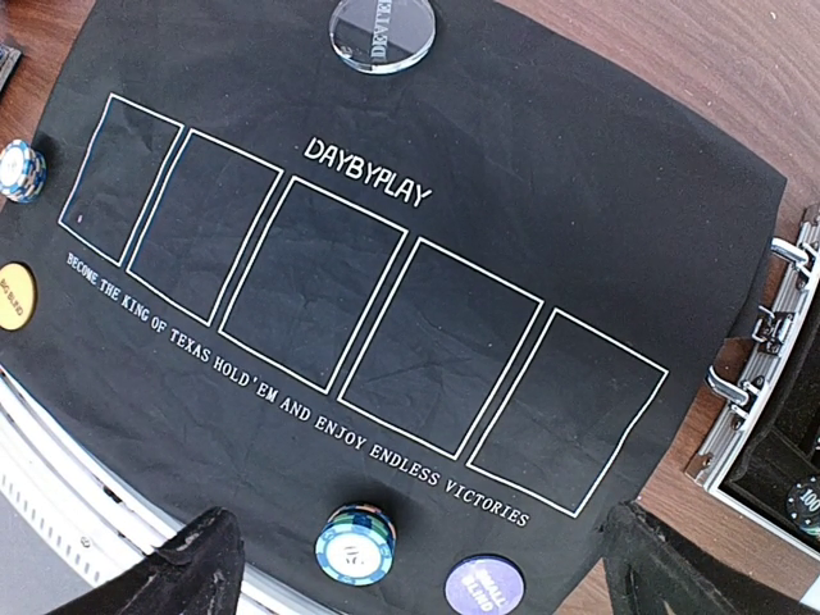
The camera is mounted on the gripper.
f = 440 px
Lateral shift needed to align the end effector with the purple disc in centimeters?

right: 3.9 cm

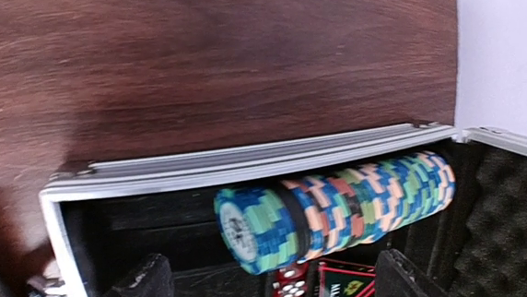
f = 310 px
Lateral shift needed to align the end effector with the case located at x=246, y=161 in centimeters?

left: 1.0 cm

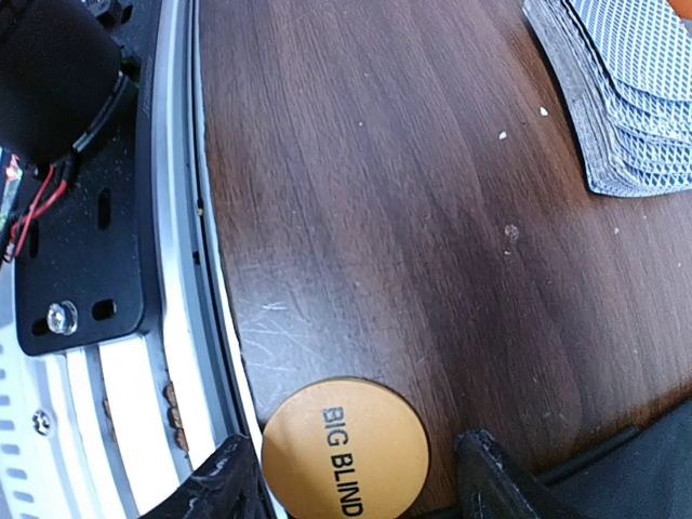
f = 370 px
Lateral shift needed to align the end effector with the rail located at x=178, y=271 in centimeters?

left: 5.7 cm

